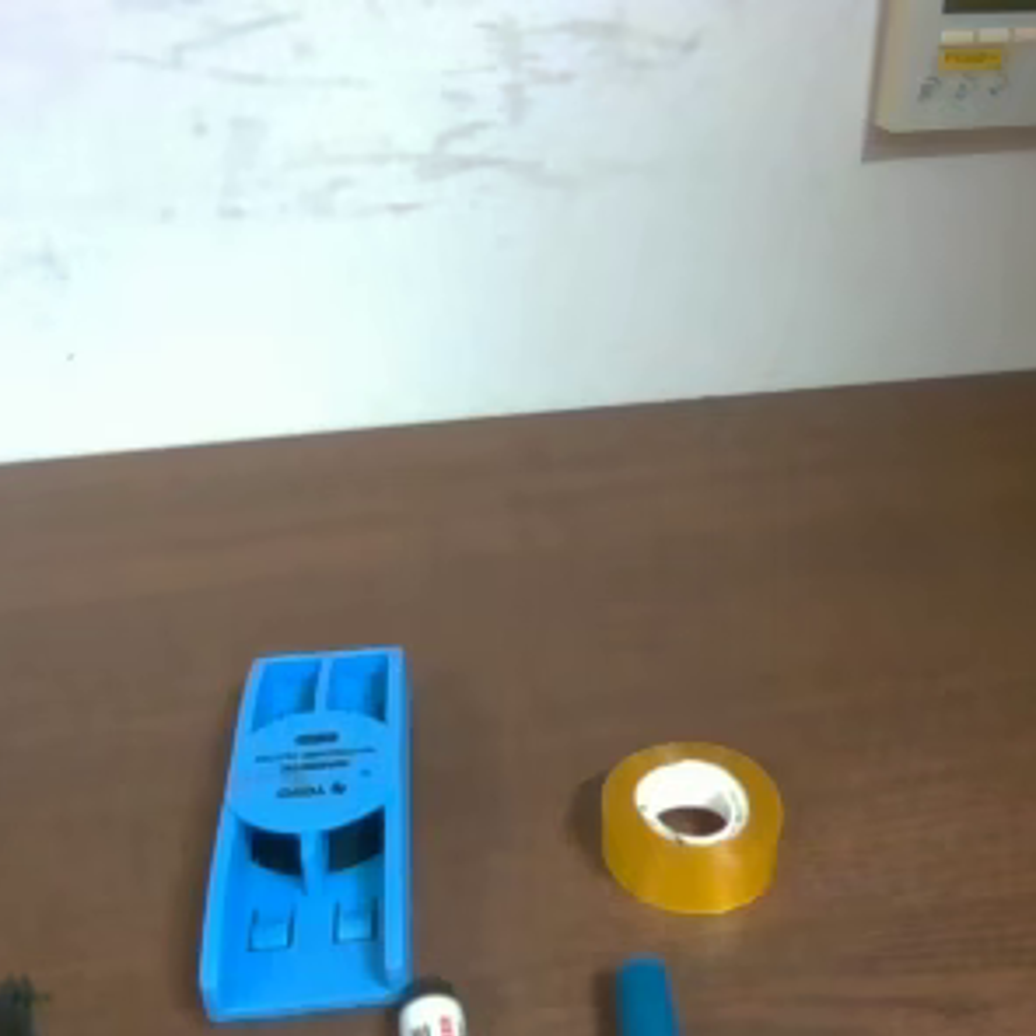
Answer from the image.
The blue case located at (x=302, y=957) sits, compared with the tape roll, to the left in the photo.
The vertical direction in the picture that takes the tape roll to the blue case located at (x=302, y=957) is down.
